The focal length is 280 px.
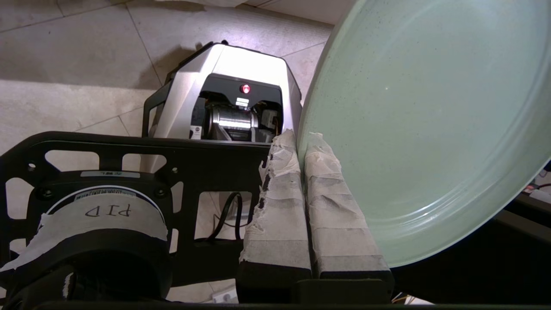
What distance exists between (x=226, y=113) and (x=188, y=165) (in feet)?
2.241

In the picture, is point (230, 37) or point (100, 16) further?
point (230, 37)

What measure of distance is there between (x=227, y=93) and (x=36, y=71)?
1.948 feet

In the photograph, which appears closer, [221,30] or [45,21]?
[45,21]

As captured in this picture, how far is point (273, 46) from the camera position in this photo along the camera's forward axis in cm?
114.6

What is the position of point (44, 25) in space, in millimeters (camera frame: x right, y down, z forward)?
(-691, -399, 833)

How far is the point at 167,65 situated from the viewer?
1.012m

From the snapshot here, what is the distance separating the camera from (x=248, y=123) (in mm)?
957

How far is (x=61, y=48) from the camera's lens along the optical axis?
0.868 metres

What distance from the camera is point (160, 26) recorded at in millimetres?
958

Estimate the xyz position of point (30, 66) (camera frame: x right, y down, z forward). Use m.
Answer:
(-0.753, -0.284, 0.854)

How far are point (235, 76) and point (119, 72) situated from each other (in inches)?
16.59

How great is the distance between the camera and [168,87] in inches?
32.88

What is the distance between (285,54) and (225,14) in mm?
284

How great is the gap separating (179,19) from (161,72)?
0.638ft

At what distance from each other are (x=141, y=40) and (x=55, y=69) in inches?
10.95

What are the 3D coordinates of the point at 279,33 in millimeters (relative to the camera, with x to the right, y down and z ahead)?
(15, -508, 1132)

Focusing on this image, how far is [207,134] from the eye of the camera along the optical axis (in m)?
0.944

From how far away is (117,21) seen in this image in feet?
2.959

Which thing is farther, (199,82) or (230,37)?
(230,37)

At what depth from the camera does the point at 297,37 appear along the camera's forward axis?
117.0cm
